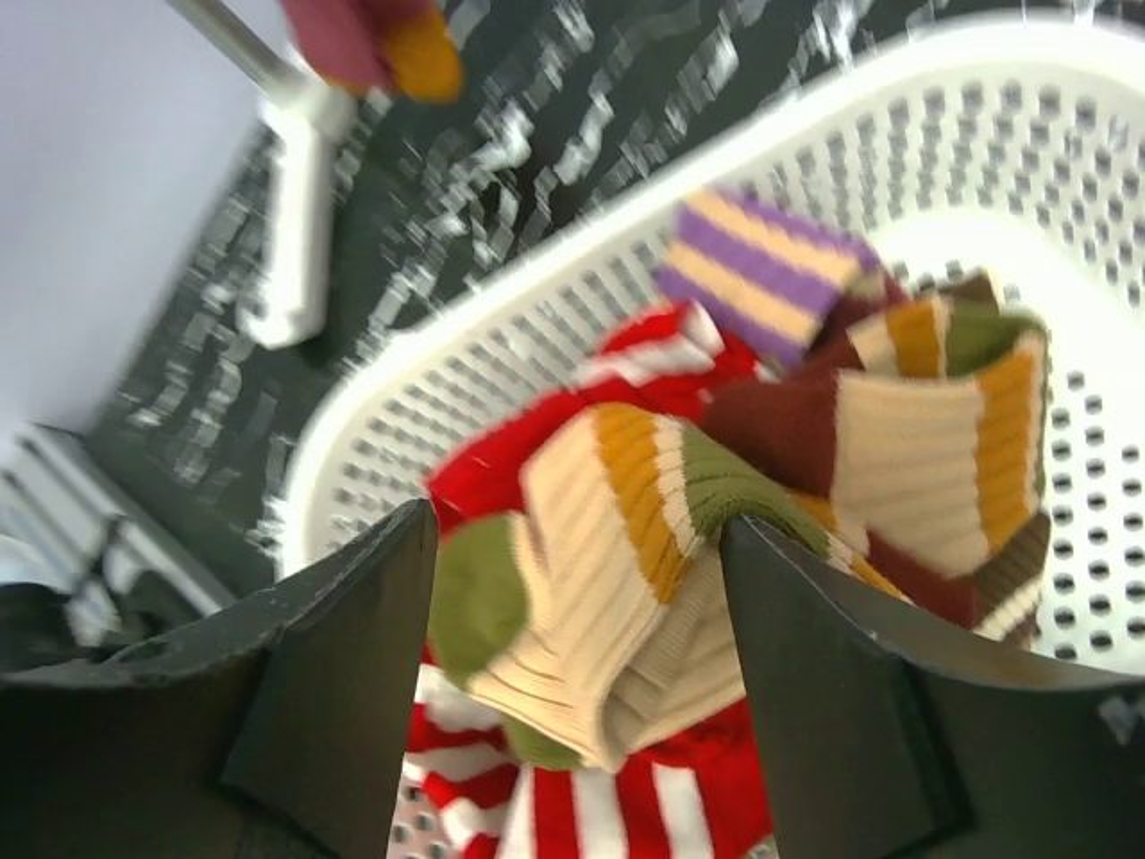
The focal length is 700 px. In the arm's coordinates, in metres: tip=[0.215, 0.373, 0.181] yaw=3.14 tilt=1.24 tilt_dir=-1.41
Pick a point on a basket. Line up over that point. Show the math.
Basket: pixel (979, 144)
Spot straight below the gripper: (747, 599)
Offset right in the image ≈ 0.111 m
Offset up in the image ≈ 0.154 m
Image right, in the arm's axes = (cos(yaw), sin(yaw)) = (cos(3.14), sin(3.14)) = (-1.000, 0.002)
Image up, in the arm's axes = (-sin(yaw), cos(yaw)) = (-0.002, -1.000)
Move = offset right × image right + offset up × image up = 0.111 × (-1.000, 0.002) + 0.154 × (-0.002, -1.000) = (-0.111, -0.154) m
Goal = tip + move = (0.215, 0.373) + (-0.111, -0.154) = (0.104, 0.219) m
Length of the move = √((-0.111)² + (-0.154)²) = 0.190 m
Lined up to begin with (within 0.02 m)? 0.190 ≥ 0.02, so no
